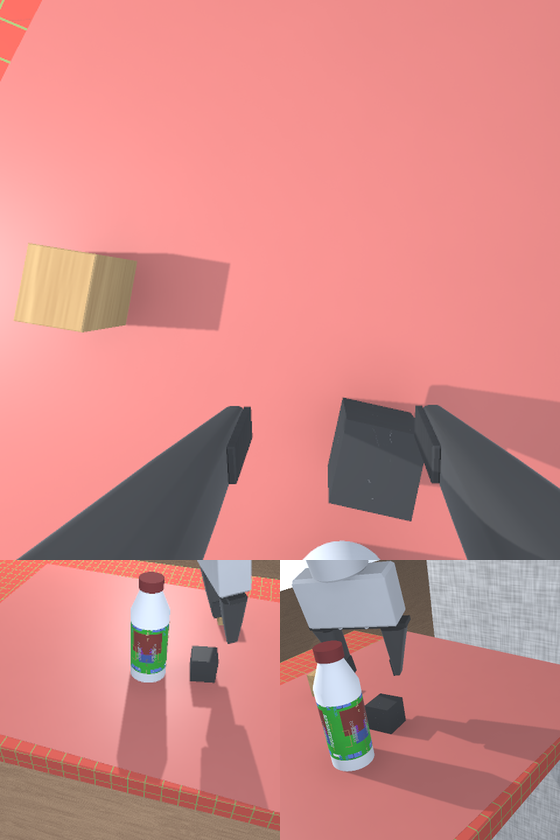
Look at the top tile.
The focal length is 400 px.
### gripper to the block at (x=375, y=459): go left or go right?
right

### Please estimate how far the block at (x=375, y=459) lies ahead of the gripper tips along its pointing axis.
20mm

